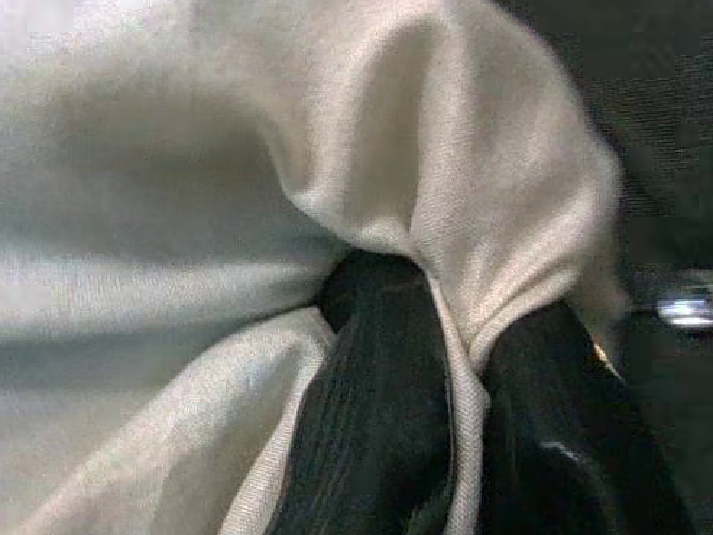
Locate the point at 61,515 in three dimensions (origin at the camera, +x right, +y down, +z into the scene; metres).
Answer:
(-0.037, 0.032, 0.080)

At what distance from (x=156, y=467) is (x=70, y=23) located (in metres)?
0.055

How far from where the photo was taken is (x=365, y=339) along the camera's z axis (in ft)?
0.226

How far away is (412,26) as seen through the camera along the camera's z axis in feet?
0.220

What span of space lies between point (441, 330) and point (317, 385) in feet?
0.052

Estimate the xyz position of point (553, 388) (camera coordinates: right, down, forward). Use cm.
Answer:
(2.1, 1.3, 6.2)

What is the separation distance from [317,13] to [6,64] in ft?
0.117

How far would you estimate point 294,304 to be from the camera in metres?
0.090

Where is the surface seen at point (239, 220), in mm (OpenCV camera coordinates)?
(-16, -7, 82)

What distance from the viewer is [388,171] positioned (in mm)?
74

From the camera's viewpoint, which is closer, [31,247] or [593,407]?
[593,407]

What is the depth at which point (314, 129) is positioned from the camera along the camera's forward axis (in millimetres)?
72

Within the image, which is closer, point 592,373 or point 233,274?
point 592,373

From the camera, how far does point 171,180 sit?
0.252 ft

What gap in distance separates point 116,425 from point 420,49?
68 millimetres

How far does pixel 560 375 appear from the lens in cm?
6.3

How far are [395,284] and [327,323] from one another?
1.6 cm

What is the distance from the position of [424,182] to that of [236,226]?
0.027 meters

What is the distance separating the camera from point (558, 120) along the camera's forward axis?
7.4 centimetres

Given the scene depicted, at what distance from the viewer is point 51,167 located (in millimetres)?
74
